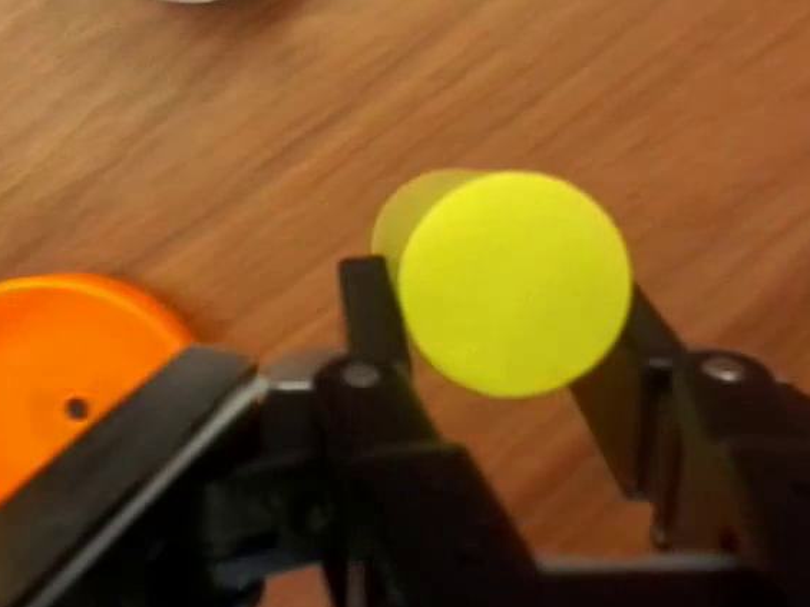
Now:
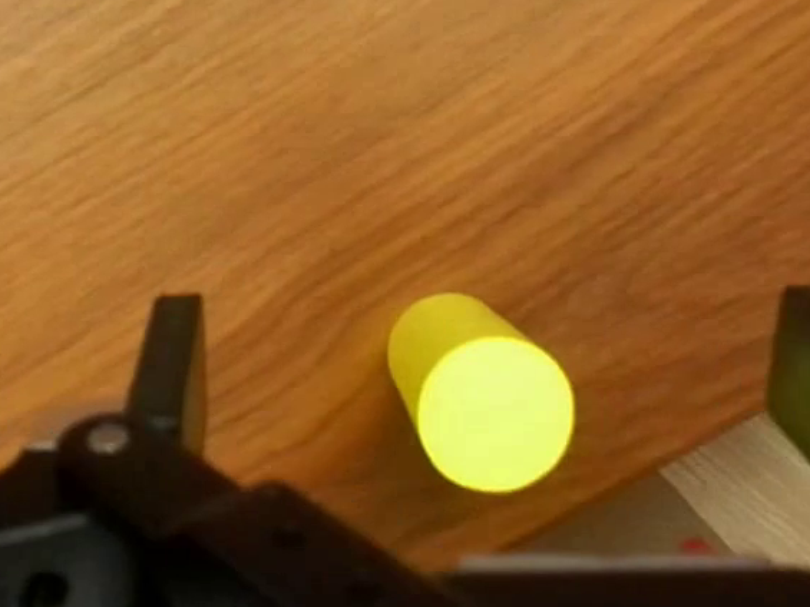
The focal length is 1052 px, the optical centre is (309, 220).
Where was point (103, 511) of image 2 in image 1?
on the gripper
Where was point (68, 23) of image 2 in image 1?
[571, 78]
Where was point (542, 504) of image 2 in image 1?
out of view
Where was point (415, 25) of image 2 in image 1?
out of view
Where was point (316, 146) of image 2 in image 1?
[793, 156]
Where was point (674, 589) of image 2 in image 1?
on the gripper
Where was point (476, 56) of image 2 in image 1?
out of view
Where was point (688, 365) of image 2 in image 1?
out of view
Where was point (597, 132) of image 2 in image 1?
out of view
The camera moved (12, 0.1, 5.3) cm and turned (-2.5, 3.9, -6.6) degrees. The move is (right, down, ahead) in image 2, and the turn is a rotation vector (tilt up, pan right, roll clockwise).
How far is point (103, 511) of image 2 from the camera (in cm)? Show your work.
Same point in image 1: it moves with the camera, so can't triangulate
Depth ≈ 10.5 cm
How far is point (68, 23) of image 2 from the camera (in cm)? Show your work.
Same point in image 1: (571, 78)
Lens distortion: small
With the camera's turn undone = (571, 78) rotated by (2.5, -3.9, 6.6) degrees = (515, 60)
Parallax in x = 515 - 68 = 447 px
Pixels from centre = 515 - 309 = 206 px
Depth = (focal length × move right - pixels from centre × move ahead) / parallax = (1052 × 12 - 206 × 5.3) / 447 = (12624 - 1091.8) / 447 = 11532.2 / 447 = 25.8 cm
